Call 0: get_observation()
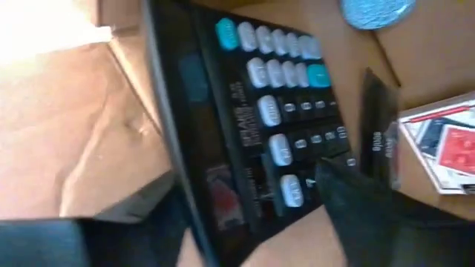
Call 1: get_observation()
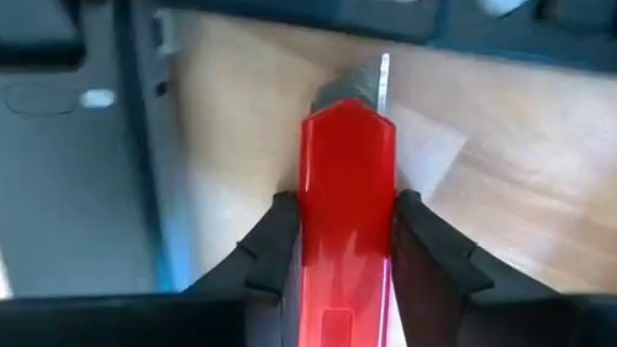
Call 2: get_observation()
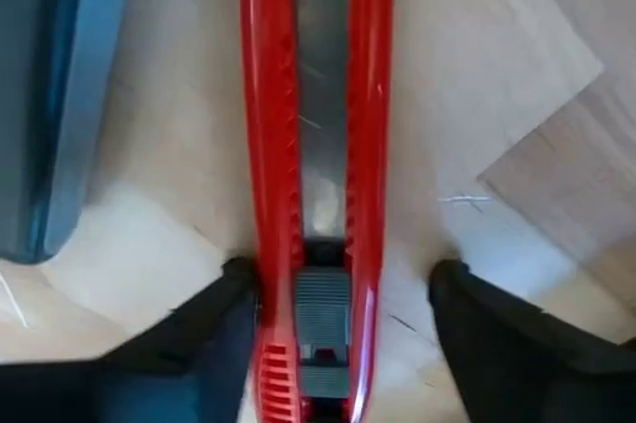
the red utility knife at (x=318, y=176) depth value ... 8.5 centimetres
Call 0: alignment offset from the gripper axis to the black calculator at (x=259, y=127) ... 0.1 centimetres left; 2.1 centimetres up
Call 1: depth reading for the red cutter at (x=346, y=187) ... 9.7 centimetres
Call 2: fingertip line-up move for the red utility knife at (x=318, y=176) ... 1.1 centimetres left; 3.3 centimetres up
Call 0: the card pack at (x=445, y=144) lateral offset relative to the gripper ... 19.6 centimetres right
